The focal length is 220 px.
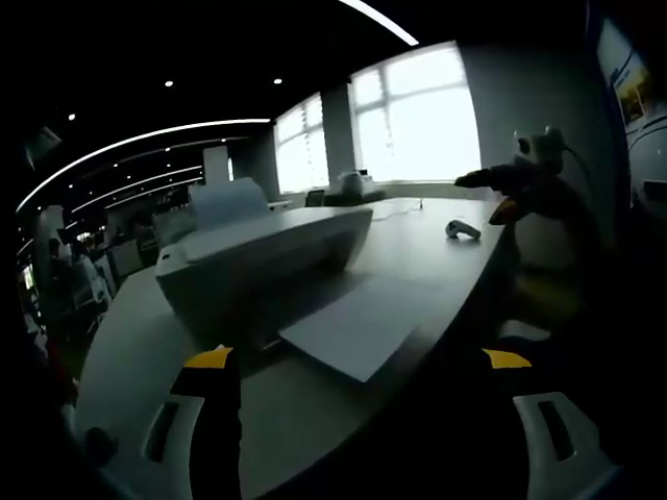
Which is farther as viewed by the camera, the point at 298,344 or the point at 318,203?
the point at 318,203

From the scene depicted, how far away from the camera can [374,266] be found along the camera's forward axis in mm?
522

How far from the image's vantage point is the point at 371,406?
182 millimetres

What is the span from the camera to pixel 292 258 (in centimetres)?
39.9

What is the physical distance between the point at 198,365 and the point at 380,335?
0.633ft

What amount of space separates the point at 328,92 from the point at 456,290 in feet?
10.12

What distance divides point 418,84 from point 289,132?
7.439ft

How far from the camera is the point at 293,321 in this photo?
314 millimetres

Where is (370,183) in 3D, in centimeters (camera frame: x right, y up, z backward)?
(21.5, 73.8, -228.9)

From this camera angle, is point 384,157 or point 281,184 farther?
point 281,184

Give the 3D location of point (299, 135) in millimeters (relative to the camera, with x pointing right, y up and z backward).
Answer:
(-798, 1821, -3036)

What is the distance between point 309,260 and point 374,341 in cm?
27.3

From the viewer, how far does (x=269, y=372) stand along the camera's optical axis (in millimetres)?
235

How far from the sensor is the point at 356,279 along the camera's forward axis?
0.43 meters

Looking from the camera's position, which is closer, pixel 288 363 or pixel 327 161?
pixel 288 363

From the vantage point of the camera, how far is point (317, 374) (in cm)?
23.2

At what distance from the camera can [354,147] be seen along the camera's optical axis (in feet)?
8.06

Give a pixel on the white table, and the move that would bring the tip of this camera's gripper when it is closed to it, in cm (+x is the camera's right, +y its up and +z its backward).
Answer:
(437, 266), offset (20.1, 1.9, -35.3)
